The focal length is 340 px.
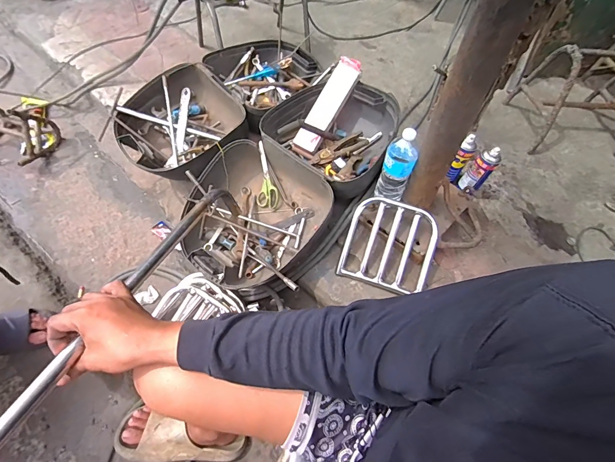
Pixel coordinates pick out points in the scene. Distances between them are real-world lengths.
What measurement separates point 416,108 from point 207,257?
3.316ft

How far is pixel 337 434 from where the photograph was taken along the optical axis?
18.62 inches

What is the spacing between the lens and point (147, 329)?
40.1 centimetres

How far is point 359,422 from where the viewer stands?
47.2cm

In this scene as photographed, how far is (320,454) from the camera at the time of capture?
18.92 inches

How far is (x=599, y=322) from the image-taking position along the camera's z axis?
0.187 m

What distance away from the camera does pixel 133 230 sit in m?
1.182

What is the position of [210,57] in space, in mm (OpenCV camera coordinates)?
(-359, -639, 1241)

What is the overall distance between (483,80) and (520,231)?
62.6 centimetres

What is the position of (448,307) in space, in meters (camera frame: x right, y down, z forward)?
(0.115, 0.062, 0.274)

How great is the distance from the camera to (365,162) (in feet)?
3.706

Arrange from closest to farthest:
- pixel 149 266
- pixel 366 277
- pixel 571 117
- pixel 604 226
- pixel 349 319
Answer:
1. pixel 349 319
2. pixel 149 266
3. pixel 366 277
4. pixel 604 226
5. pixel 571 117

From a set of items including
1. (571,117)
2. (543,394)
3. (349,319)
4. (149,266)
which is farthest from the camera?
(571,117)

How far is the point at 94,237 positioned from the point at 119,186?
229mm

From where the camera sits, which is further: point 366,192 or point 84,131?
point 84,131

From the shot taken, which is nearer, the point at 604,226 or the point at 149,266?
the point at 149,266

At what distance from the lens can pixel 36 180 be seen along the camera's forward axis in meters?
1.265

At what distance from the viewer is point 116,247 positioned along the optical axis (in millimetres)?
1139

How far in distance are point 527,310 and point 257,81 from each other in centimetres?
127.8

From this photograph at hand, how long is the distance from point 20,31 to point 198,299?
5.207ft

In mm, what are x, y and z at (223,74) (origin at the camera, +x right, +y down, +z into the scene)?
(-317, -593, 1274)

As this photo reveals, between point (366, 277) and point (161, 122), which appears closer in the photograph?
point (366, 277)

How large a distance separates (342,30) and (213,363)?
1.698m
